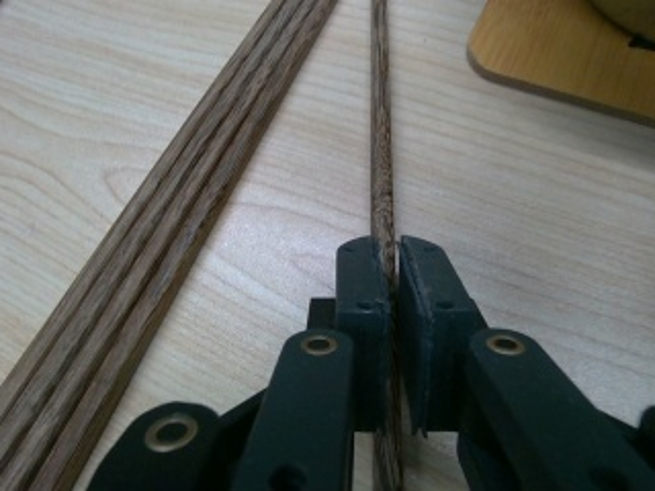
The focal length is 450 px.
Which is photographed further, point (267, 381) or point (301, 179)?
point (301, 179)

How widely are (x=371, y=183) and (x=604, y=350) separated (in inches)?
2.88

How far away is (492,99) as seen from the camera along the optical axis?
5.28 inches

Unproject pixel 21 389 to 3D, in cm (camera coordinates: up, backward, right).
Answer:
(-3.7, -11.6, -7.8)

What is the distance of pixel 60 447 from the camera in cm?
10.8

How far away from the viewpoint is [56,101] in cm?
15.7

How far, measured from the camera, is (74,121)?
152mm

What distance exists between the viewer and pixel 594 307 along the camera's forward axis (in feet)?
0.349

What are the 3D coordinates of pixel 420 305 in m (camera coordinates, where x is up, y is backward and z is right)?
(-0.011, -0.078, 0.017)

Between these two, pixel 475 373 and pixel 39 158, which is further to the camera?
pixel 39 158

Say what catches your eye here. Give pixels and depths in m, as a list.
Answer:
- single dark wooden chopstick (381, 154): 0.131 m

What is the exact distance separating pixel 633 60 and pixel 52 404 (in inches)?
7.36

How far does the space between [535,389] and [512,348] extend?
11mm

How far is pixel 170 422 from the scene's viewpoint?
0.193 feet

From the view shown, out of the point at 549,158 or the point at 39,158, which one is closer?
the point at 549,158

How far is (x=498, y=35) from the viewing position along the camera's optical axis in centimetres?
13.9

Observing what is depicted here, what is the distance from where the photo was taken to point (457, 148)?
0.129 meters

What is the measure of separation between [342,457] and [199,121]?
0.387ft
